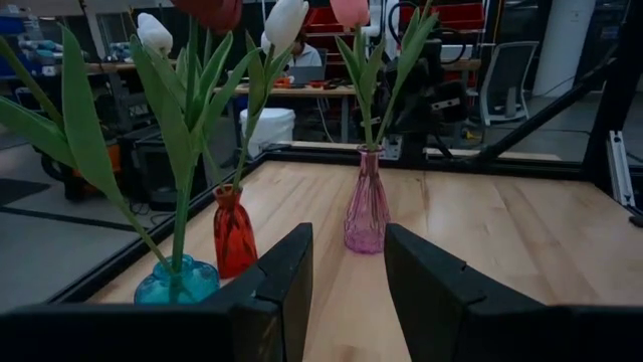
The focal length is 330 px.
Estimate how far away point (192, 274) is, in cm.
29.0
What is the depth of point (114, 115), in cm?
314.5
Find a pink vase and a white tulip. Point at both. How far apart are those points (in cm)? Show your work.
Pink vase: pixel (367, 212), depth ≈ 44.2 cm
White tulip: pixel (284, 21), depth ≈ 29.9 cm
Difference across the image ≈ 21.1 cm
Depth difference = 44.2 - 29.9 = 14.3 cm
Straight-line distance = sqrt(difference across the image^2 + depth difference^2) = sqrt(21.1^2 + 14.3^2) = 25.5 cm
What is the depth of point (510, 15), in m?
4.083
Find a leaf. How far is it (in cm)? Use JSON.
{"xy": [85, 141], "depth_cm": 18.6}
